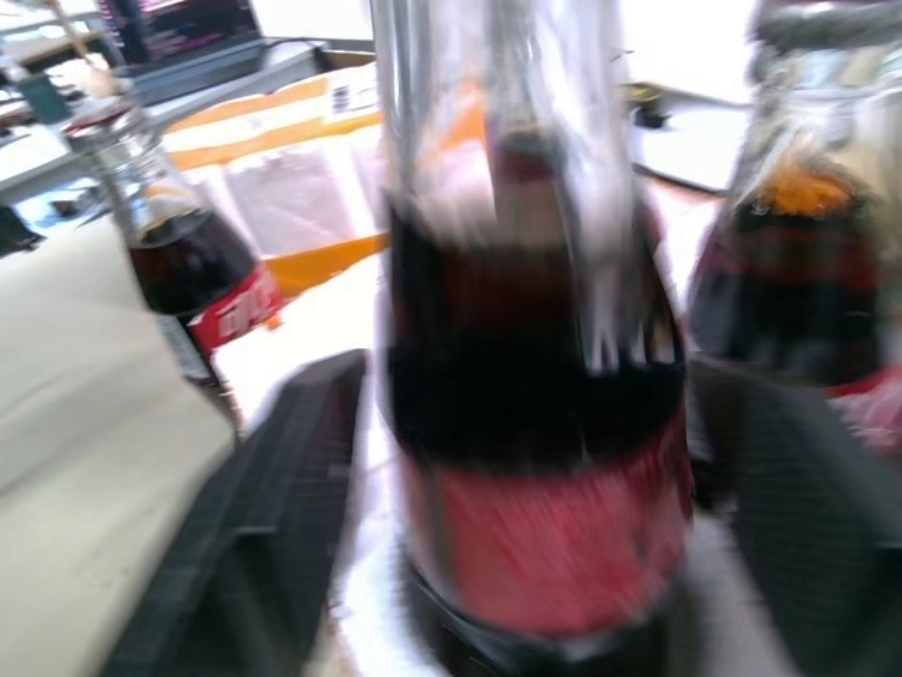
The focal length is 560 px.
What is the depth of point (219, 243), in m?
0.242
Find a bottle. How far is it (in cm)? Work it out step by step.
Pixel: (207, 289)
Edges: (136, 278), (231, 228)
Size in pixels = √((231 - 136)² + (278 - 228)²) = 107 px
Actual size ≈ 4.5 cm
Depth = focal length · actual size / size in pixels = 560 · 4.5 / 107 = 23.6 cm
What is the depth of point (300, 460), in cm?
6.7
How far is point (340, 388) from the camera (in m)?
0.082
